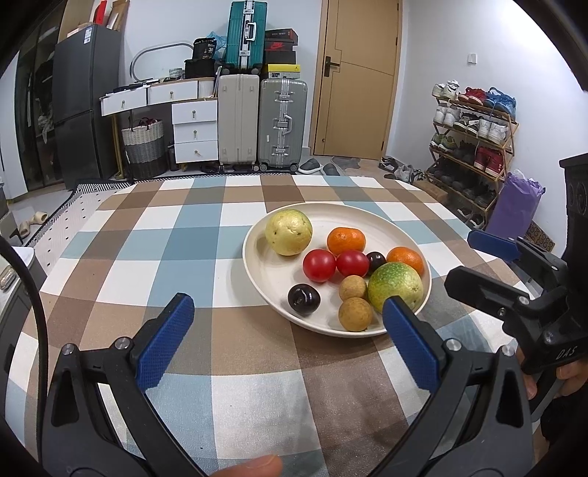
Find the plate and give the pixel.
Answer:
(257, 272)

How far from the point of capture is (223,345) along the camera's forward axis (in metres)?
0.179

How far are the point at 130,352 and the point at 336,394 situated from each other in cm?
15.9

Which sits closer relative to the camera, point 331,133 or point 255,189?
point 255,189

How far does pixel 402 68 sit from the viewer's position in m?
1.939

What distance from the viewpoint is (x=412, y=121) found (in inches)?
81.54

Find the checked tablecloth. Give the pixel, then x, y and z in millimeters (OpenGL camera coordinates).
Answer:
(147,239), at (-211, -13, -294)

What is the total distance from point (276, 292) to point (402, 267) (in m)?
0.132

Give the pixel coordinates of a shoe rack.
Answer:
[474,147]

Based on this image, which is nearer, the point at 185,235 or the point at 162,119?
the point at 185,235

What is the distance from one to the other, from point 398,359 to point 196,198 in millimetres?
407

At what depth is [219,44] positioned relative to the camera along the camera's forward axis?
4.427 ft

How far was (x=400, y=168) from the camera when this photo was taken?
2.237 metres

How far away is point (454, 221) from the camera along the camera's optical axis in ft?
1.358

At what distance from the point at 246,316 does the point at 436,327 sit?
208 mm

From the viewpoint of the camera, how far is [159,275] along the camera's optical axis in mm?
240

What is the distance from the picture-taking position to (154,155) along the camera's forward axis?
1756mm

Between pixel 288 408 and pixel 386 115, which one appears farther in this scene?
pixel 386 115

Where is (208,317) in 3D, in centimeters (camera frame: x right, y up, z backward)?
(-7.8, -8.7, -20.2)

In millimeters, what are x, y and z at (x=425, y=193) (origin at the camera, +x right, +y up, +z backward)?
(377, 100, -532)
